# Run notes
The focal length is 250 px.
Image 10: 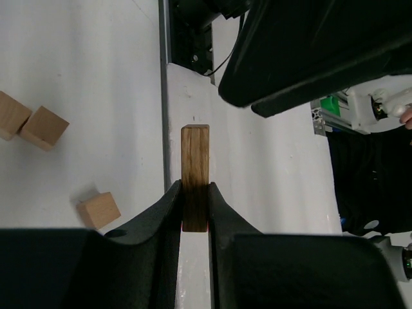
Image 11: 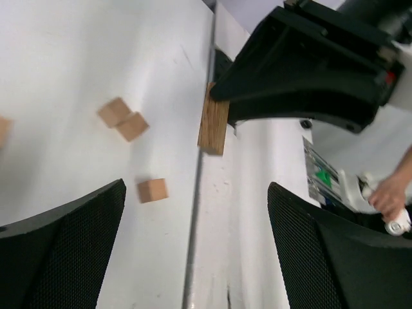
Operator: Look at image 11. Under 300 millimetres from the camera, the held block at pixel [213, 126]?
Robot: yes
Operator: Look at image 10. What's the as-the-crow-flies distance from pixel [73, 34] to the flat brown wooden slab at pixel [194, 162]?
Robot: 273 millimetres
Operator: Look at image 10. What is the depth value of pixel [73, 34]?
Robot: 302 millimetres
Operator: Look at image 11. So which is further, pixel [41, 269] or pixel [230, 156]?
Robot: pixel [230, 156]
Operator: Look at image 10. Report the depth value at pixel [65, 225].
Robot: 263 millimetres
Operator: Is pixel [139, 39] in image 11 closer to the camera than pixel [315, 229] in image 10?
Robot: yes
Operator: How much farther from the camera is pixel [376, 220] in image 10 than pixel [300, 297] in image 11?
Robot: 766 millimetres
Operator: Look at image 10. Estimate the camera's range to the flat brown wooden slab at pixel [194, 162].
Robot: 133 millimetres
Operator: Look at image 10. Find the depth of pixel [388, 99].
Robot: 891 millimetres
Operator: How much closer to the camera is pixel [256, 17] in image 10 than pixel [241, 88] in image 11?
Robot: 115 millimetres
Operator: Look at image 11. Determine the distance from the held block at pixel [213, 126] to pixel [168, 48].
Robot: 364 millimetres
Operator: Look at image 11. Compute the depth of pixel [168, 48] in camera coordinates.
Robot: 509 millimetres
